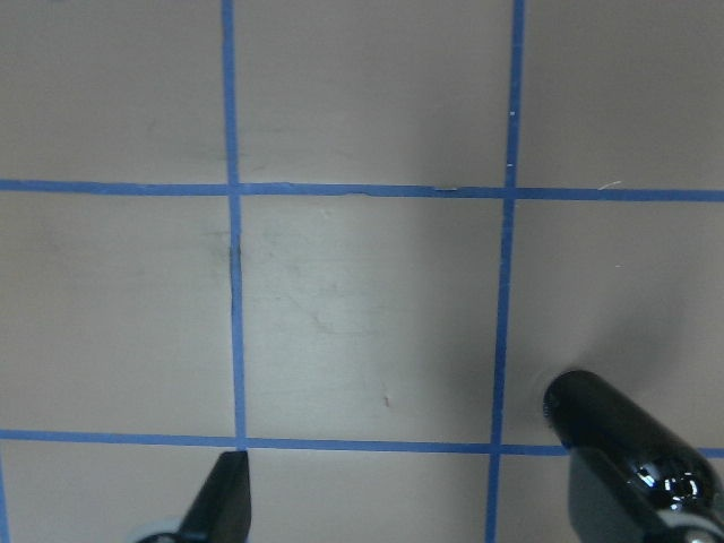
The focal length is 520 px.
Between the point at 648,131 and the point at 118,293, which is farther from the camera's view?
the point at 118,293

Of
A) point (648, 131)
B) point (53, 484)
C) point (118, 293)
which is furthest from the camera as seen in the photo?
point (53, 484)

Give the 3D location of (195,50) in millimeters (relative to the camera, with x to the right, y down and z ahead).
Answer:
(-143, -188, 441)

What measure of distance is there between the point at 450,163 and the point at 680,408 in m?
0.311

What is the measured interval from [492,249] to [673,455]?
0.207 meters

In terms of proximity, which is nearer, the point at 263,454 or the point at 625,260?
the point at 625,260

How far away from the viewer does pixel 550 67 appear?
437 millimetres

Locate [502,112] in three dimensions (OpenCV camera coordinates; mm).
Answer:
(117, -136, 444)

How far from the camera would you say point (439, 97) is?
1.455 feet

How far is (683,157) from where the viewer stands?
44.7 cm

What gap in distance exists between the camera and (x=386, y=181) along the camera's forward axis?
0.456 metres

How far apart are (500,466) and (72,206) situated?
18.02 inches

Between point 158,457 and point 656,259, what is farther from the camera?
point 158,457

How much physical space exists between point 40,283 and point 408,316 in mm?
337

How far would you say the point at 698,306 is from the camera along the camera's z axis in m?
0.468

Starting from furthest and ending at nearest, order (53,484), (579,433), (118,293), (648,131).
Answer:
(53,484)
(118,293)
(648,131)
(579,433)

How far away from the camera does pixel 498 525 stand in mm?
506

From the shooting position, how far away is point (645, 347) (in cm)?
47.5

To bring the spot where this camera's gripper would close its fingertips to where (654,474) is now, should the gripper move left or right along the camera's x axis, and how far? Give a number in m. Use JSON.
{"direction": "right", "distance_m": 0.170}

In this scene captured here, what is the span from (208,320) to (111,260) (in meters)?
0.102

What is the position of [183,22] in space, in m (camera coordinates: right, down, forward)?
(-0.151, -0.210, 0.437)

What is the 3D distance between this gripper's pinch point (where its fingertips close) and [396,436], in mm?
347

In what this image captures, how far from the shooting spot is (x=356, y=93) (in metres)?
0.444

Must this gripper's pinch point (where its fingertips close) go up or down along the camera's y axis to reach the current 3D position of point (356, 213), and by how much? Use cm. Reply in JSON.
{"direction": "up", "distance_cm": 11.1}

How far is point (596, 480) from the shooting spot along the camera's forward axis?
5.05 inches

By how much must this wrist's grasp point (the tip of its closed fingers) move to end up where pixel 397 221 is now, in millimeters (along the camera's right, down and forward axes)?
(16, -104, 300)

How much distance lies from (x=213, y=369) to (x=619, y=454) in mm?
341
